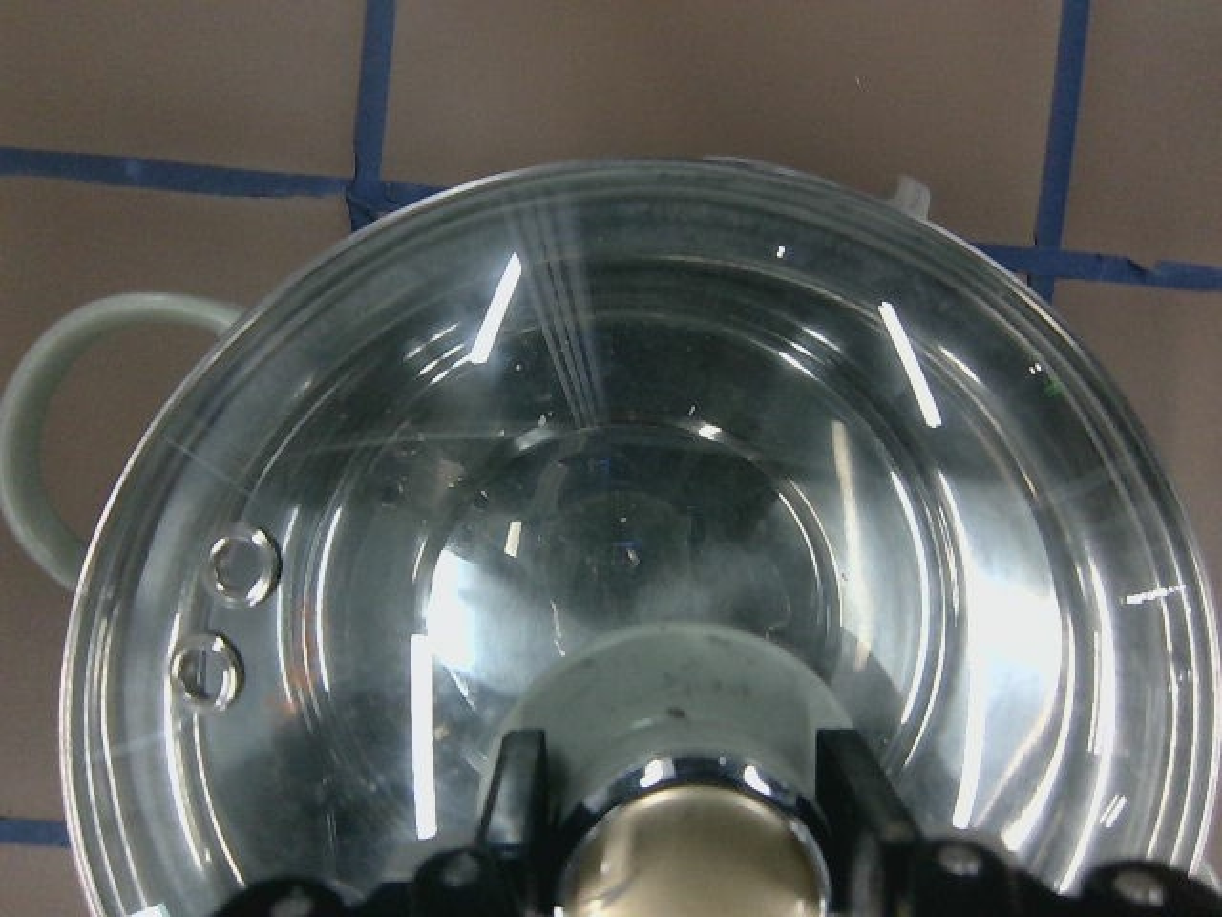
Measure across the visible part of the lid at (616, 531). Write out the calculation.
Physical size ≈ 22.8 cm
Edge pixels: (91, 550), (1179, 512)
Size in the image = √((1179 - 91)² + (550 - 512)²) = 1089 px
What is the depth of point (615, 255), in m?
0.200
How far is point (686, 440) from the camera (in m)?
0.227
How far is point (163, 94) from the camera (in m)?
0.295
